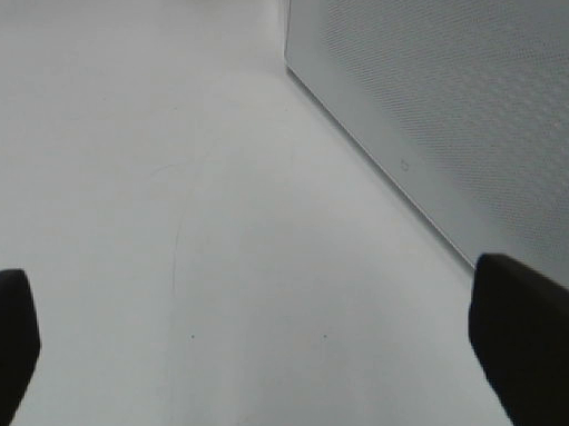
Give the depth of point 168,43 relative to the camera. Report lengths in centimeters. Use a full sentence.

Along the camera's viewing axis, point 168,43 is 55.4 cm out.

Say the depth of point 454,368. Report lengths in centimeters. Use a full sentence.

The distance from the camera to point 454,368 is 37.2 cm.

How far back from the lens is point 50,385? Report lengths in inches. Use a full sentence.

The z-distance from the camera to point 50,385 is 13.7 in.

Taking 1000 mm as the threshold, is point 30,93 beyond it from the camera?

No.

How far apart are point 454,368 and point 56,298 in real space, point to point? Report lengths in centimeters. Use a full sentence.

The distance from point 454,368 to point 56,298 is 27.1 cm.

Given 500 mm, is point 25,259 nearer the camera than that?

Yes.

